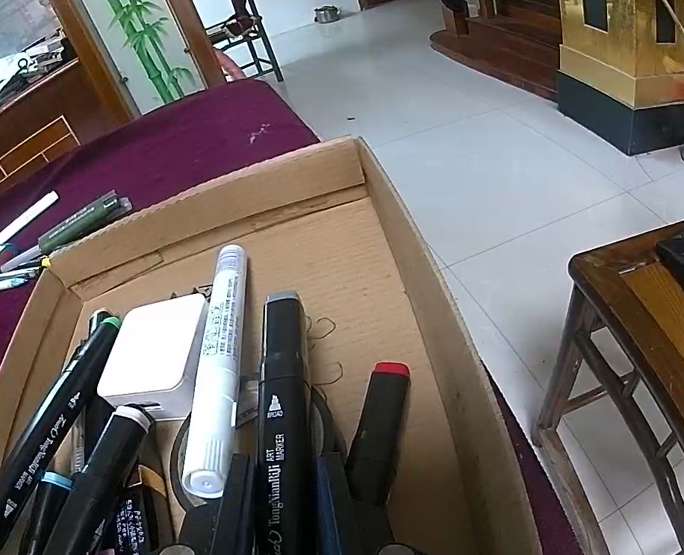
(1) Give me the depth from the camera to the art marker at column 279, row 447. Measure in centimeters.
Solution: It's roughly 11.4 cm from the lens.
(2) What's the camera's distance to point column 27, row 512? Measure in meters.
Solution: The camera is 0.133 m from point column 27, row 512.
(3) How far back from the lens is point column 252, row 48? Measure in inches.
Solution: Point column 252, row 48 sits about 117.4 in away.
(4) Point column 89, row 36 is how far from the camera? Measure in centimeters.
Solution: About 86.7 cm from the camera.
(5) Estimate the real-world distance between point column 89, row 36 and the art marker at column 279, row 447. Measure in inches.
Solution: Estimated: 44.6 in.
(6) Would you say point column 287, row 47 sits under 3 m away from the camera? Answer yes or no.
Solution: no
